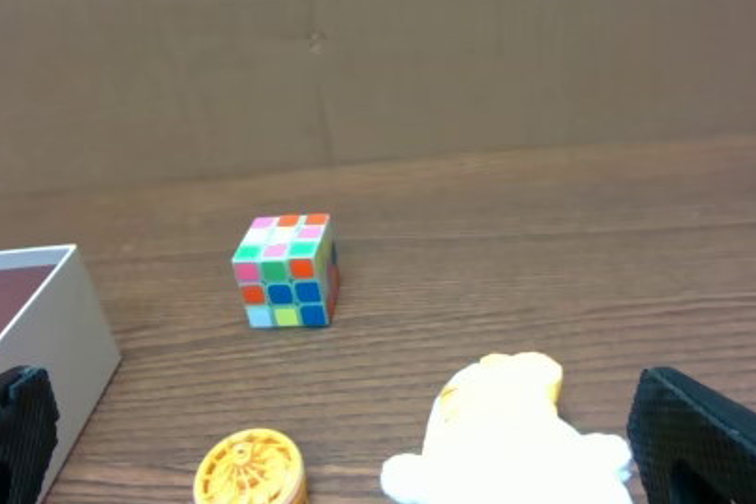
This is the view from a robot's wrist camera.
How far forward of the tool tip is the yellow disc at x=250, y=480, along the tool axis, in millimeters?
123 millimeters
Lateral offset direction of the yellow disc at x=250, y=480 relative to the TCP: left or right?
left
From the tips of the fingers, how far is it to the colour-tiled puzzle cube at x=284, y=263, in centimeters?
29.3 centimeters
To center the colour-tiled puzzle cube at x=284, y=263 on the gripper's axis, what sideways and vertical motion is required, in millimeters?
left 33 millimeters and down 137 millimeters
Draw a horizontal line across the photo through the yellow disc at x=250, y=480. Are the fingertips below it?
no
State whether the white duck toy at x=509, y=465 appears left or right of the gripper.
right
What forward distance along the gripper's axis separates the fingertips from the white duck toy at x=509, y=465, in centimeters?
7.9 centimeters
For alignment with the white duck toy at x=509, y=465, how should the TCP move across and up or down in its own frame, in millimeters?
right 61 millimeters and down 108 millimeters
